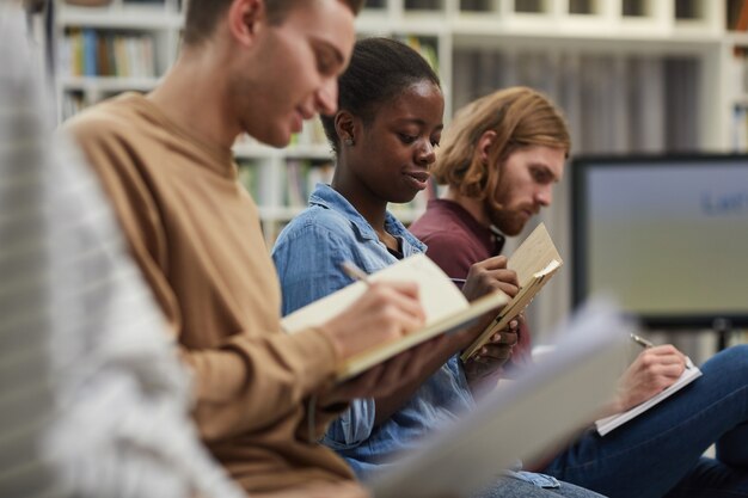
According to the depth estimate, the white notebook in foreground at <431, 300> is 6.8 feet from the camera.
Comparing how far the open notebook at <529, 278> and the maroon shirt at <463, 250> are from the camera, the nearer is the open notebook.
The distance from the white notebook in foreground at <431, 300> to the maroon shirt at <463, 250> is 2.8 feet.
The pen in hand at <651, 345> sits 10.2 feet from the camera.
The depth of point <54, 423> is 5.4 feet.
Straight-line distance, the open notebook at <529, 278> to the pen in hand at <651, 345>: 2.1 feet.
